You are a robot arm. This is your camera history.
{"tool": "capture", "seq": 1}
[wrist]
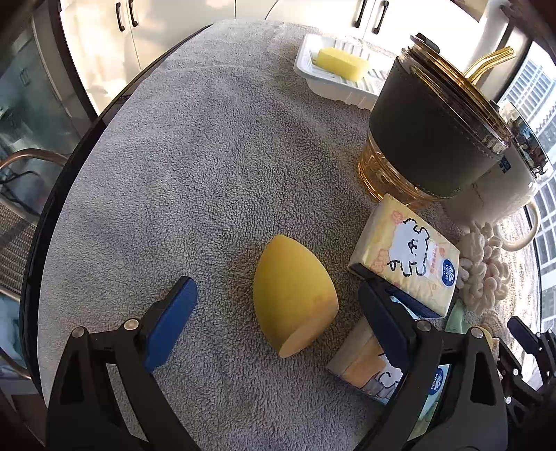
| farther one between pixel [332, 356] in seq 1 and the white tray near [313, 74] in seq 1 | white tray near [313, 74] in seq 1 |
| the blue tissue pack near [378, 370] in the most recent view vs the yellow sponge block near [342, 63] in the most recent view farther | yellow sponge block |
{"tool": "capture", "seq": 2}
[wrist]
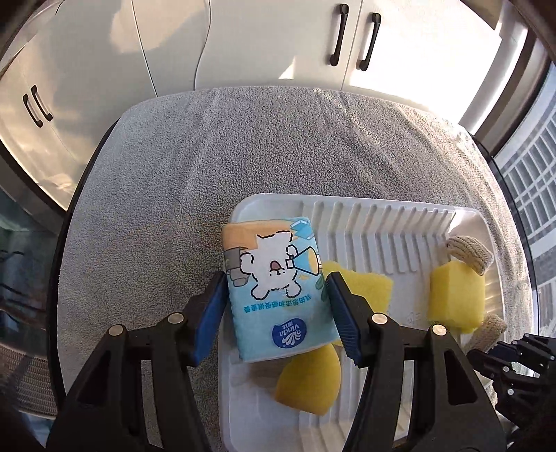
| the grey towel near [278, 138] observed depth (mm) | 227 |
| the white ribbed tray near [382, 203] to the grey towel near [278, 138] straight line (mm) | 134 |
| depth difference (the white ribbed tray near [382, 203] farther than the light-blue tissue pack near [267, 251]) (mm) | 47 |
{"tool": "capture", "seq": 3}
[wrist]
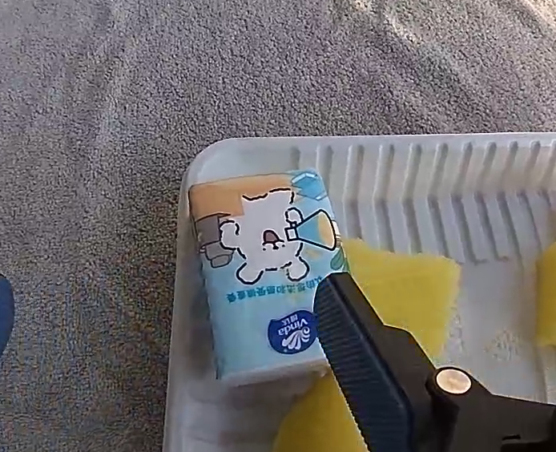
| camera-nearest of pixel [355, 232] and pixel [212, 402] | pixel [212, 402] |
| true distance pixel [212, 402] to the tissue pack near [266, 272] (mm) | 59 |
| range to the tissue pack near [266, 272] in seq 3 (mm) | 168 |
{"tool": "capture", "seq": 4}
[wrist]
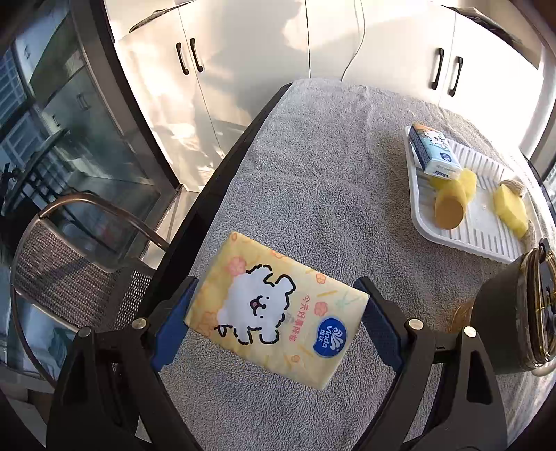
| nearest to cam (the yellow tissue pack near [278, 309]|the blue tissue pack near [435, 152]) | yellow tissue pack |
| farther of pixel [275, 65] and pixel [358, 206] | pixel [275, 65] |
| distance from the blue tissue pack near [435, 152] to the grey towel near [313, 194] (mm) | 148 |
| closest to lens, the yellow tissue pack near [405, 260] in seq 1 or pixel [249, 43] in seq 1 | yellow tissue pack near [405, 260] in seq 1 |
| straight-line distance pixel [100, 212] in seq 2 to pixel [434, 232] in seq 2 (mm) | 348 |
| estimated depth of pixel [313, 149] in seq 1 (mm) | 160 |
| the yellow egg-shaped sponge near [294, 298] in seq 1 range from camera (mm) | 82 |
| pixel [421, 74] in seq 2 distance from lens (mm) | 297 |
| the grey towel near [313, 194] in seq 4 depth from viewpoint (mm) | 224 |
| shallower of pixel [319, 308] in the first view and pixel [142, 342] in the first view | pixel [142, 342] in the first view |
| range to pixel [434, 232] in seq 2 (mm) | 174 |
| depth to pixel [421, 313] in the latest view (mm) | 146 |
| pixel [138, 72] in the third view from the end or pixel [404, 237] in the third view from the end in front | pixel [404, 237] in the third view from the end |
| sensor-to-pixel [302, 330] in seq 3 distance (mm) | 161 |
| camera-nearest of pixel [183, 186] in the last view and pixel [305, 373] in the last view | pixel [305, 373] in the last view |
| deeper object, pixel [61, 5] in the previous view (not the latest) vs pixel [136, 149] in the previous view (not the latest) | pixel [61, 5] in the previous view (not the latest) |
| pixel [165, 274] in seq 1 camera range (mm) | 112 |
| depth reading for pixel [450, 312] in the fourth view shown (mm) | 139 |
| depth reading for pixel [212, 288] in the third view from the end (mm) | 100 |
